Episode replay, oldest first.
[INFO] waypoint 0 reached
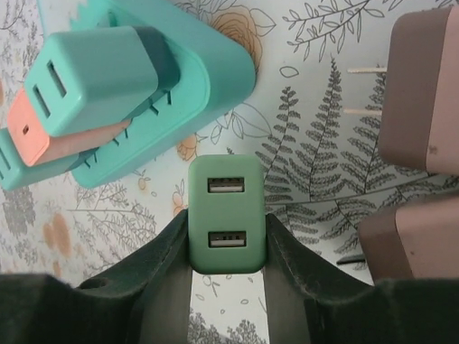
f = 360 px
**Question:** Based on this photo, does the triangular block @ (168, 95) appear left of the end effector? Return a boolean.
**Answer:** true

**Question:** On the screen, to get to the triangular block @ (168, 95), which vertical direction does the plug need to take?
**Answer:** up

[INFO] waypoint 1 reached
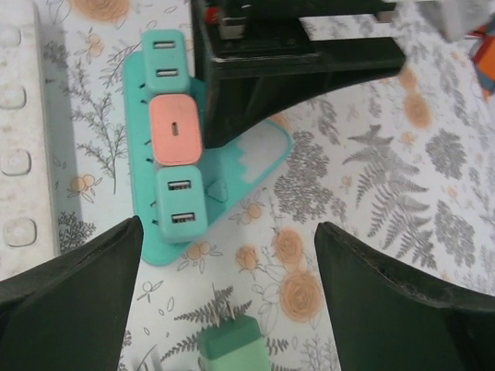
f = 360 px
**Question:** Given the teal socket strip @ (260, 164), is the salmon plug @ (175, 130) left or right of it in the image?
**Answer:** left

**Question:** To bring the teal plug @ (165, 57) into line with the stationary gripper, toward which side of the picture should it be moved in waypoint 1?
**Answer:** right

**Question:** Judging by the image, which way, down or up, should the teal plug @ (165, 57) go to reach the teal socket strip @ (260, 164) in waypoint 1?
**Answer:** down

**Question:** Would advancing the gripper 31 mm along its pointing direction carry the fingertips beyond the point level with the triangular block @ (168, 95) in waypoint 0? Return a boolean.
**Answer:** false

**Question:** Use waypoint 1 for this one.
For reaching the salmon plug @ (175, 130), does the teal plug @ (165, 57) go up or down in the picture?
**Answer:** down

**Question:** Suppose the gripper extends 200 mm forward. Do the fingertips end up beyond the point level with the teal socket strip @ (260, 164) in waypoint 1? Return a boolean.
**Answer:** true

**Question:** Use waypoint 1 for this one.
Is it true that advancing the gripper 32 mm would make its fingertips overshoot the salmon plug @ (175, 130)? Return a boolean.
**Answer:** false

